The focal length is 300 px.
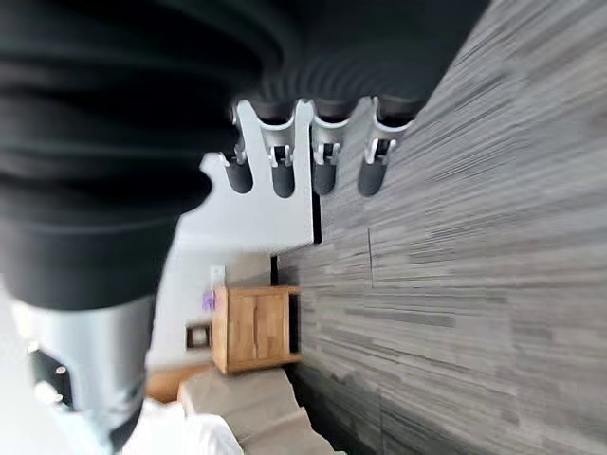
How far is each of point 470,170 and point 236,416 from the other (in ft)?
3.804

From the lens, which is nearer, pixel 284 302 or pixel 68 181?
pixel 68 181

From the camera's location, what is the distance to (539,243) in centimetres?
66.9

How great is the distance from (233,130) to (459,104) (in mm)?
979

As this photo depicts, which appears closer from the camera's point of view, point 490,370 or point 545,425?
point 545,425

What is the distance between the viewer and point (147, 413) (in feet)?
4.353

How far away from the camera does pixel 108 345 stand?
0.105m

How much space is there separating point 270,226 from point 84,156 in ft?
4.229

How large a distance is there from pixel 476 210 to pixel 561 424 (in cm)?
50.1

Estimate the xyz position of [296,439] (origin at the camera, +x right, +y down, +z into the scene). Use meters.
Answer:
(0.021, 0.586, 0.893)

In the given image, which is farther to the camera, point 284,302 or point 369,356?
point 284,302

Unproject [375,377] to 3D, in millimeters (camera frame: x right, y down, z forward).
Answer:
(311, 491, 1089)

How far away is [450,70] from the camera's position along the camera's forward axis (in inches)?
34.52

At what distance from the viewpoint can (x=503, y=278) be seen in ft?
2.403

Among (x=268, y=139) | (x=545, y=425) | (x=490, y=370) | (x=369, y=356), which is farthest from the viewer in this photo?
(x=369, y=356)

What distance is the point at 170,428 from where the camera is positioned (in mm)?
1237

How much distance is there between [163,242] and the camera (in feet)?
0.308

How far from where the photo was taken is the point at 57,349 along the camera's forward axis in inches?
3.89

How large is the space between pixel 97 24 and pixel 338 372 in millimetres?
1381

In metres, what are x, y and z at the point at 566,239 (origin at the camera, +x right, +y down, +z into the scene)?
(0.579, -0.006, 0.625)

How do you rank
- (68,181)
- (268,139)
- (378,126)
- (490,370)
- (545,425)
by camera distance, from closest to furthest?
1. (68,181)
2. (378,126)
3. (268,139)
4. (545,425)
5. (490,370)

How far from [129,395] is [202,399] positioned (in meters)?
1.319

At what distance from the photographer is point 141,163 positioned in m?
0.072
